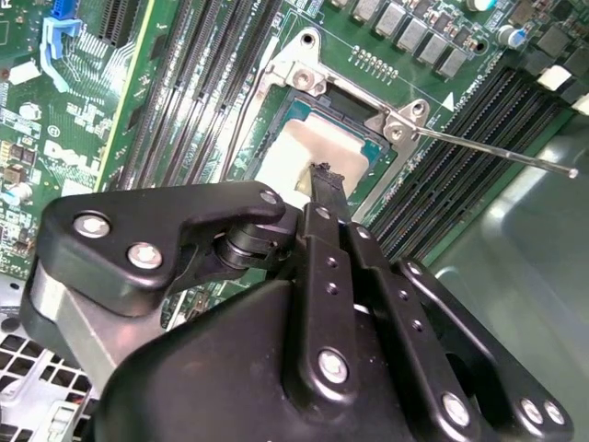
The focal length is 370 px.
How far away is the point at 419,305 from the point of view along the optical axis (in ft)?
0.320

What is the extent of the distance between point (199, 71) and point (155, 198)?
81 millimetres

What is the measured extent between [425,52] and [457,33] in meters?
0.016

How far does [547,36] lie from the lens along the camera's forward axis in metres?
0.139

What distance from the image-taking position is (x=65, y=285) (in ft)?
0.226

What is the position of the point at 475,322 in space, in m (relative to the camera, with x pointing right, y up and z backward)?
(0.055, -0.031, -0.108)

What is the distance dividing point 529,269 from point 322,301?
0.399 feet

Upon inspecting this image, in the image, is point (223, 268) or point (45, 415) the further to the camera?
point (45, 415)

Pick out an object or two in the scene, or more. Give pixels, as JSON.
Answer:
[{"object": "thin wire locking lever", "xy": [497, 150]}]

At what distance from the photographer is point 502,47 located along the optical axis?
5.73 inches

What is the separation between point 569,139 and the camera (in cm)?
16.2

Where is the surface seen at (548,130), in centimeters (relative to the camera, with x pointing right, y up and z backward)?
(11.5, 3.9, -16.2)

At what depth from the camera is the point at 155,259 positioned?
0.238ft

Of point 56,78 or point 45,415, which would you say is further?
point 45,415

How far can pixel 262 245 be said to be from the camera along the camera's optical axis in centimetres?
11.3

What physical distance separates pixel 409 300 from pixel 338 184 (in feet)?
0.236

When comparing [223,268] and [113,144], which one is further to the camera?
[113,144]

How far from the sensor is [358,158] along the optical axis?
0.163m
